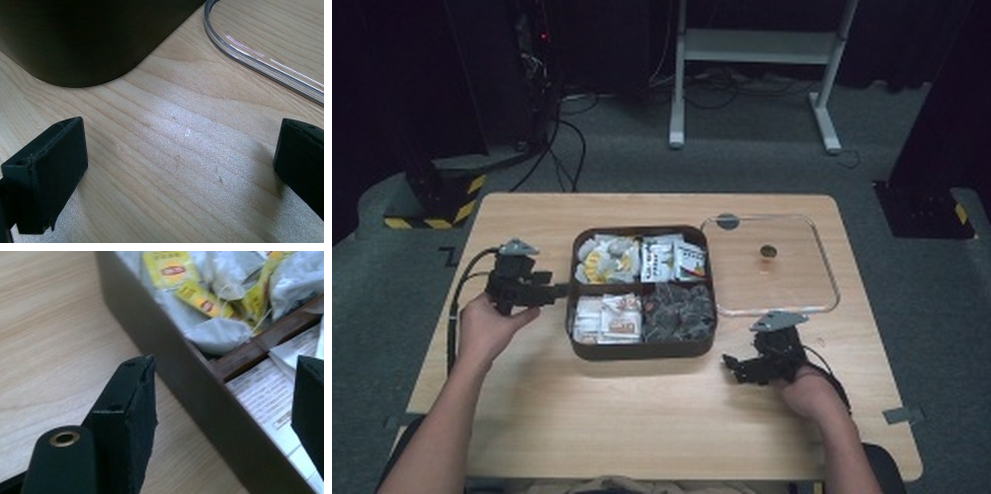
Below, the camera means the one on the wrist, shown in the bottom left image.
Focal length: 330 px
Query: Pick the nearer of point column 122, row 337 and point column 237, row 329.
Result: Point column 237, row 329 is closer to the camera.
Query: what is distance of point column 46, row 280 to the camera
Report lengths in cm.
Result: Point column 46, row 280 sits about 22.7cm away.
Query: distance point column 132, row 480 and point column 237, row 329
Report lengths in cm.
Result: It's about 9.6cm.
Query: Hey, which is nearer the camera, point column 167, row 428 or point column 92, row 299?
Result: That's point column 167, row 428.
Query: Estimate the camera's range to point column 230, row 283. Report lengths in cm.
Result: 16.9cm from the camera.
